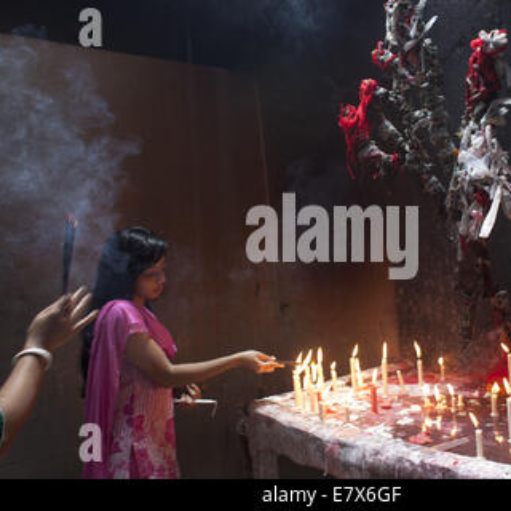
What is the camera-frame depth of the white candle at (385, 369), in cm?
335.9
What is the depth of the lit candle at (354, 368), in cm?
341.8
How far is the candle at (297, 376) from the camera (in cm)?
315.2
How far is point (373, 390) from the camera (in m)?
3.028
